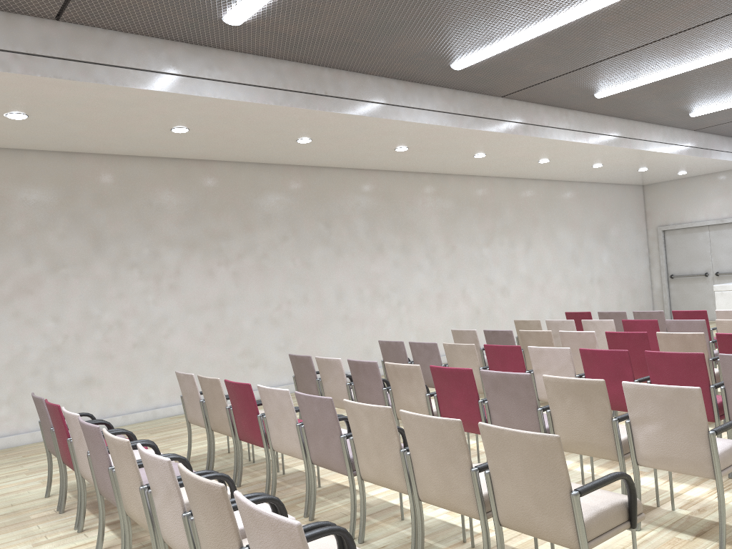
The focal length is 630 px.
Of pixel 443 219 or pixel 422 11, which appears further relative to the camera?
pixel 443 219

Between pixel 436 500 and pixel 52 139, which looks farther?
pixel 52 139

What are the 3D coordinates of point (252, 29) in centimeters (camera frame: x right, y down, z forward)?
(-105, -227, 588)

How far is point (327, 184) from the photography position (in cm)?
1031

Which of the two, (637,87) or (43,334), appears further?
(637,87)

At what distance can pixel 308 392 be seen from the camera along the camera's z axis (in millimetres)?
6584

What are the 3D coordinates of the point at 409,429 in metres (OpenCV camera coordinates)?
(0.23, 0.82, 3.35)

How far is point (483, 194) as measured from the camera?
12.6m

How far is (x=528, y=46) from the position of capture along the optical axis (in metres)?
6.88

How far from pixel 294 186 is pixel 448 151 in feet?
8.04

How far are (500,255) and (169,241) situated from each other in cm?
677

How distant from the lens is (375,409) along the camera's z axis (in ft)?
11.7

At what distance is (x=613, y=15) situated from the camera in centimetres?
621

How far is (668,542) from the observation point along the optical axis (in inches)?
139

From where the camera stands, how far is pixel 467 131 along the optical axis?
8546mm

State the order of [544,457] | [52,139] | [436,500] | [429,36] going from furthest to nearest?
[52,139] → [429,36] → [436,500] → [544,457]

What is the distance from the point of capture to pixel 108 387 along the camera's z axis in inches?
318

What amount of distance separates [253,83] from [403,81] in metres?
2.08

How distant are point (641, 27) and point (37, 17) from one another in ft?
18.9

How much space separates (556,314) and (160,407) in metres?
8.73

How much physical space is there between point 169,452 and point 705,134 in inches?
453

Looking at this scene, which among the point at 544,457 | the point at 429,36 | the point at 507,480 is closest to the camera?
the point at 544,457

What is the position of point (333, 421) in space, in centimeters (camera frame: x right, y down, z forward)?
(-20, 91, 395)
